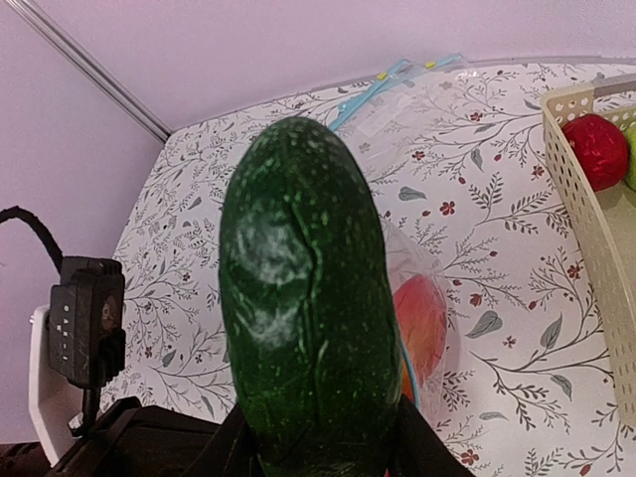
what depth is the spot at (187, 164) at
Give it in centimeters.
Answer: Roughly 60.8 cm from the viewpoint.
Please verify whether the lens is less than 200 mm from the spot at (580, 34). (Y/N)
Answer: N.
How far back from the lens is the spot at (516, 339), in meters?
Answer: Approximately 0.244 m.
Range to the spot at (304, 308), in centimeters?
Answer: Roughly 5.7 cm from the viewpoint.
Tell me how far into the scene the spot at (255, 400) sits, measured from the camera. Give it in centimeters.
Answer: I'd estimate 6.4 cm.
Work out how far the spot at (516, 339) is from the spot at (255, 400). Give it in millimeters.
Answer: Estimated: 259 mm.
